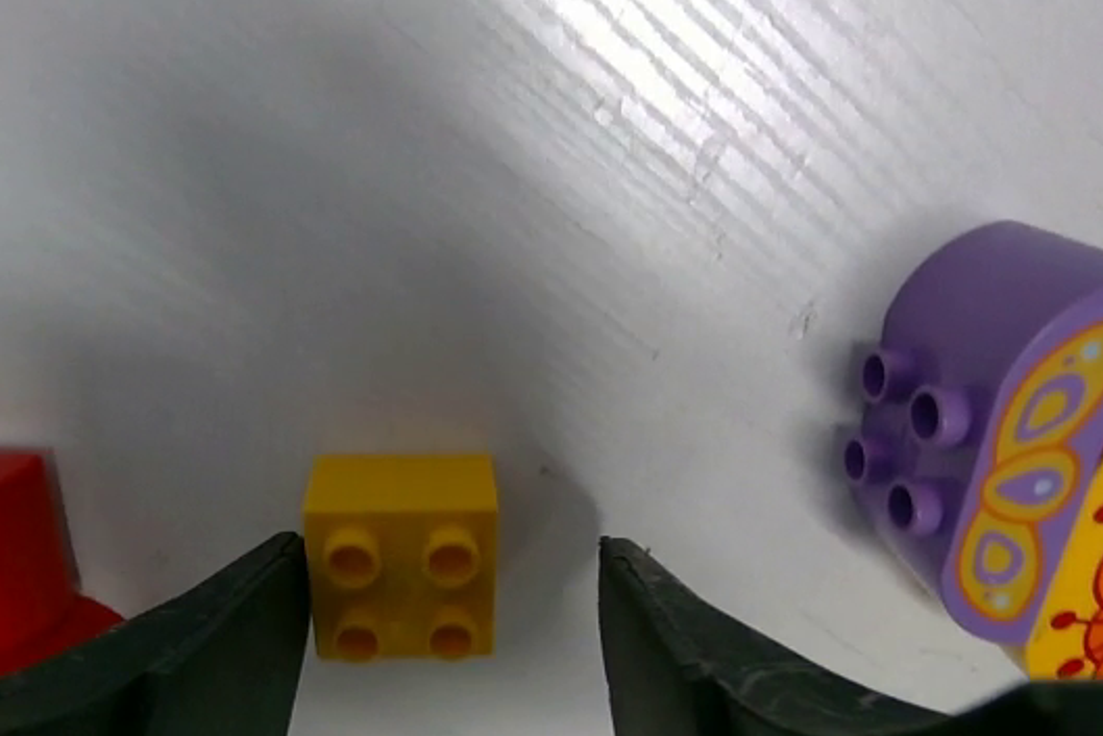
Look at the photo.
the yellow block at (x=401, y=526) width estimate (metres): 0.030
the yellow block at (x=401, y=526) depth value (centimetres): 13.2
